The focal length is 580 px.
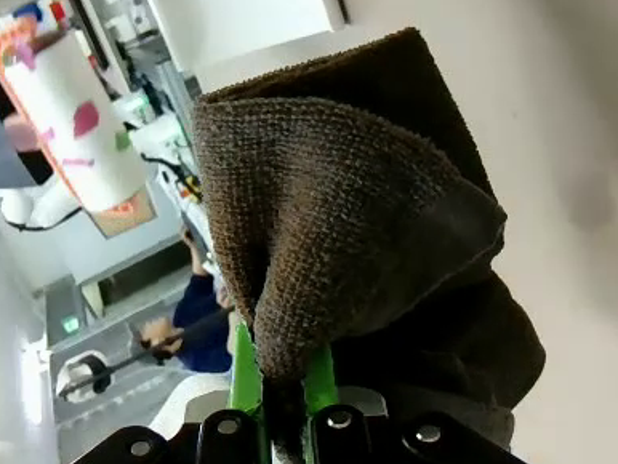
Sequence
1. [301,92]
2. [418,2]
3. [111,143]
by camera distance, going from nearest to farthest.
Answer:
[301,92] → [418,2] → [111,143]

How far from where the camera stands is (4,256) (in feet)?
18.093

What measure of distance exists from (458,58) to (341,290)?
175 mm

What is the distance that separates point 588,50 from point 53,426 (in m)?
4.807

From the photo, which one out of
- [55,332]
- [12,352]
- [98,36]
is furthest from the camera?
[55,332]

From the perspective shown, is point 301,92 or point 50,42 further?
point 50,42

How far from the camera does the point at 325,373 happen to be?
0.384 ft

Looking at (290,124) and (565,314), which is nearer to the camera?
(290,124)

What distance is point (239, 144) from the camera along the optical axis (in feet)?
0.418

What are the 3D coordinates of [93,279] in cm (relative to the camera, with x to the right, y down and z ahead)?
(-233.4, 54.2, 606.7)

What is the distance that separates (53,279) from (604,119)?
6.391 m

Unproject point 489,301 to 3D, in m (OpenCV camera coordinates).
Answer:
(0.050, 0.020, 0.157)

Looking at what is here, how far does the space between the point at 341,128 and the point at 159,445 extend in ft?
0.236

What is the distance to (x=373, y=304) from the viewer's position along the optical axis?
0.126 metres

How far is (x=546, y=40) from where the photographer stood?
19.9 cm

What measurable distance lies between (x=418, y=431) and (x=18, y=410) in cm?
447.9

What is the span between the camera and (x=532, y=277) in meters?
0.288

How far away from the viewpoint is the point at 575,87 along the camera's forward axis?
0.198 m

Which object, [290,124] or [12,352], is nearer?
[290,124]

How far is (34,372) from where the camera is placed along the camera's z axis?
458.6 centimetres

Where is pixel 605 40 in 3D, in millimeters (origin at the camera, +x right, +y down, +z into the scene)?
(102, -62, 173)

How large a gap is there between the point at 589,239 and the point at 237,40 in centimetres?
23.4

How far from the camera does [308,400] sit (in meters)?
0.112
